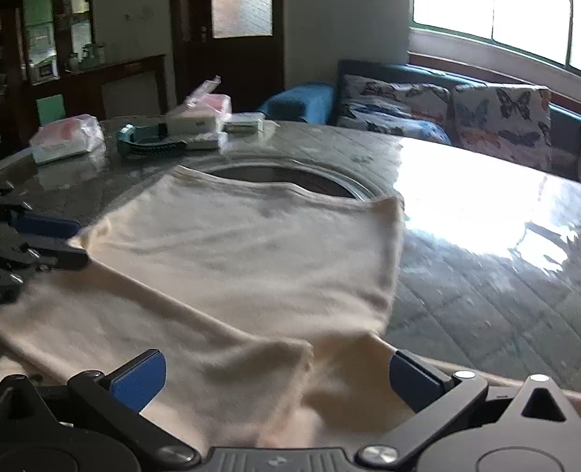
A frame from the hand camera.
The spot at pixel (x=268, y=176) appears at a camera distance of 425 millimeters.
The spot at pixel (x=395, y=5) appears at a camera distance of 1717 millimeters.
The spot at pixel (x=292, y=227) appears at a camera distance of 319 millimeters.
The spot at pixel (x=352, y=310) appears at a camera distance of 220 millimeters.
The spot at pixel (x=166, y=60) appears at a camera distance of 2283 millimeters.
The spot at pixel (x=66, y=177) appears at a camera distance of 448 millimeters.
